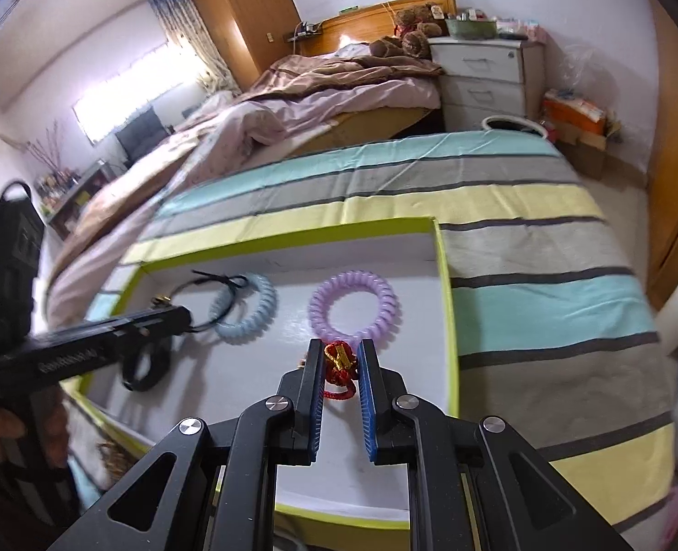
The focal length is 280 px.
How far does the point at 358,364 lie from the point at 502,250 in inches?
4.79

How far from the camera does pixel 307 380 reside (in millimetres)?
88

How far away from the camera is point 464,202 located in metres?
0.20

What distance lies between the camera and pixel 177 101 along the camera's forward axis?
2050mm

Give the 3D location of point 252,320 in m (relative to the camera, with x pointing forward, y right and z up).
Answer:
(0.174, -0.056, -0.029)

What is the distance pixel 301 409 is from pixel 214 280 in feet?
0.56

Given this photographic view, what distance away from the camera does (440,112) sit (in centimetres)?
104.3

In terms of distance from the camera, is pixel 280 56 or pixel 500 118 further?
pixel 280 56

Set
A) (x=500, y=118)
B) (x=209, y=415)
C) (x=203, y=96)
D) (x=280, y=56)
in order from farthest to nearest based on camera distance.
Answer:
(x=203, y=96) > (x=280, y=56) > (x=500, y=118) > (x=209, y=415)

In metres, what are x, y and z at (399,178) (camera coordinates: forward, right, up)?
(0.246, 0.056, 0.089)

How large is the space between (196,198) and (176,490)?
420mm

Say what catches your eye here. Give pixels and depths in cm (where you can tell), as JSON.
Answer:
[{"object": "light-blue coil hair tie", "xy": [263, 307]}, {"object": "purple coil hair tie", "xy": [355, 305]}, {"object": "red-and-gold knotted charm", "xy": [339, 360], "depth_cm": 11.2}]

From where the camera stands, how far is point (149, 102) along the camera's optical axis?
187.8 centimetres

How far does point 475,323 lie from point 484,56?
3.568ft

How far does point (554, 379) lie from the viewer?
0.329ft

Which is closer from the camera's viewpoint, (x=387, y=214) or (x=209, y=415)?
(x=209, y=415)

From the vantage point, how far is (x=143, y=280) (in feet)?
0.78

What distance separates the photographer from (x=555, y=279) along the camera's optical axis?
5.24 inches
